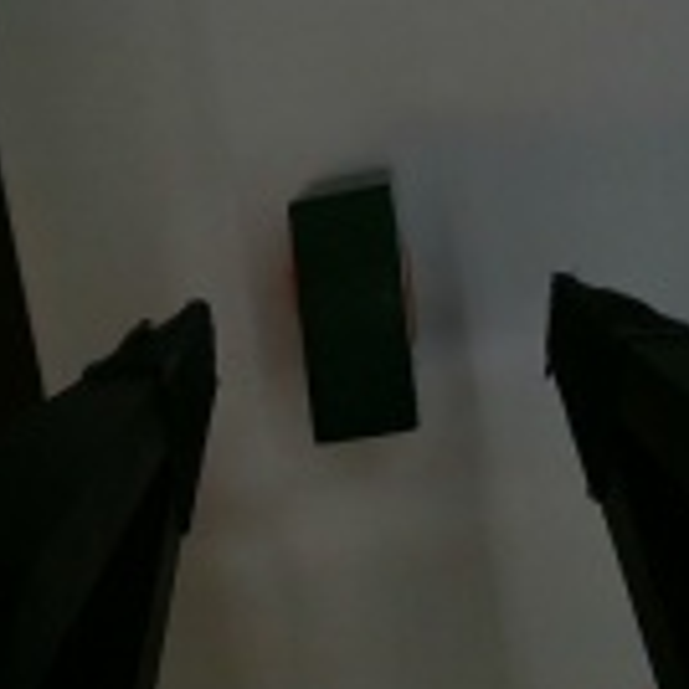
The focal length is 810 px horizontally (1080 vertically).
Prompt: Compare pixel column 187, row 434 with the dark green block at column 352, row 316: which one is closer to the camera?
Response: Pixel column 187, row 434

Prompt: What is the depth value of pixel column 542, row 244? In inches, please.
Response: Around 7.1 inches

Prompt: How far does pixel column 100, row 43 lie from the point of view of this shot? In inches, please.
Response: Around 7.0 inches

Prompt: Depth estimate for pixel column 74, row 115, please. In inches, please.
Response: Around 7.1 inches

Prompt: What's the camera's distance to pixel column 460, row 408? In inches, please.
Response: Around 7.4 inches

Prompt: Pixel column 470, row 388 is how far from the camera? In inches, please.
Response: Around 7.3 inches

